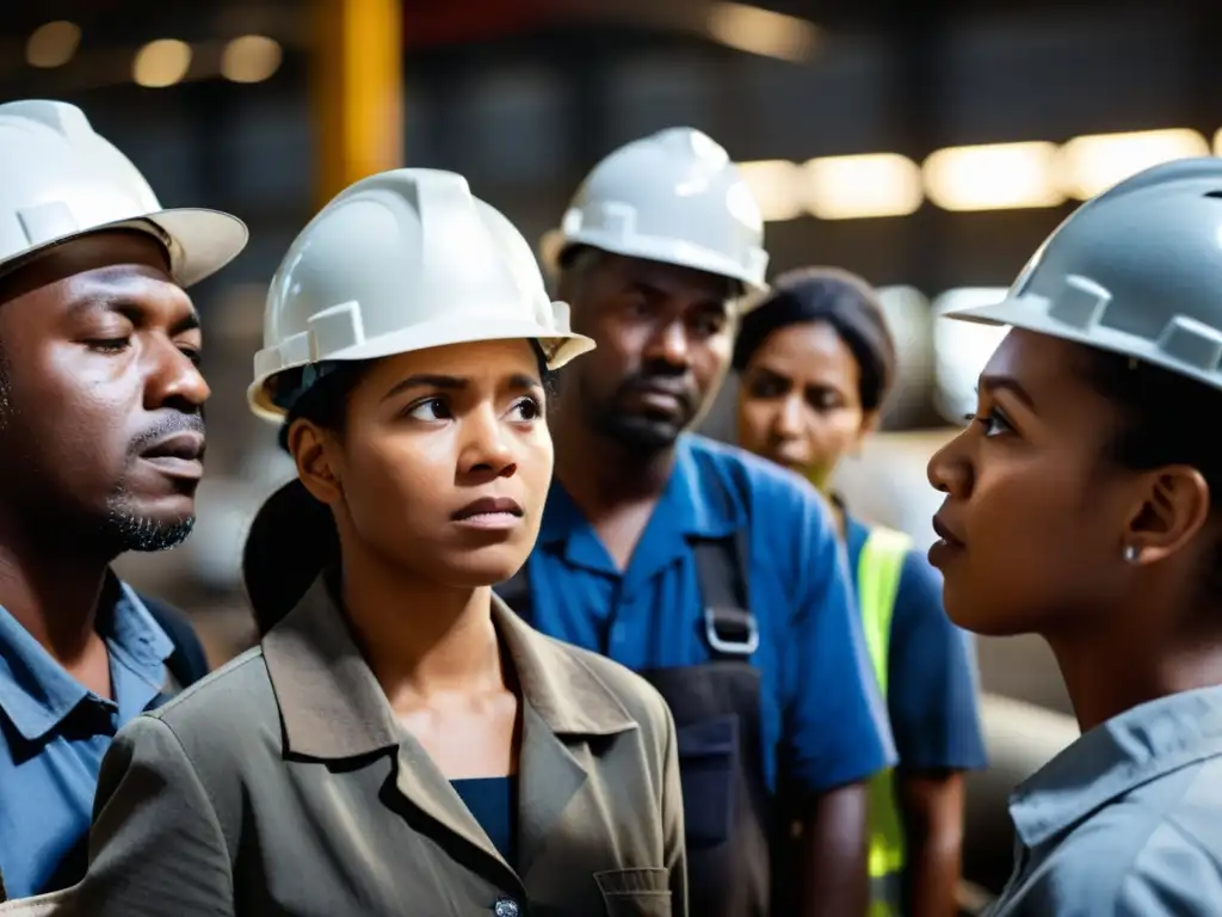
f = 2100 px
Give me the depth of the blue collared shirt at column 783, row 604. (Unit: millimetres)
2010 millimetres
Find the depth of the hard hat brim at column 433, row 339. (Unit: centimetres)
154.3 centimetres
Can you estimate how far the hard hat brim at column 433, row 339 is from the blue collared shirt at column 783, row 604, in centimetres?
59.7 centimetres
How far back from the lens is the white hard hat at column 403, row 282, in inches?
61.7 inches
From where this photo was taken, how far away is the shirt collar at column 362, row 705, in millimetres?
1566 millimetres
